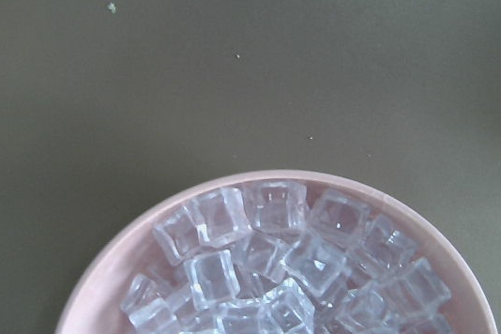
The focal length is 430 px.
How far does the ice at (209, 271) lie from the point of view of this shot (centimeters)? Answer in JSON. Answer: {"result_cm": 21.4}
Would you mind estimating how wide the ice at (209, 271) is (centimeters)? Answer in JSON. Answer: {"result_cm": 2.2}
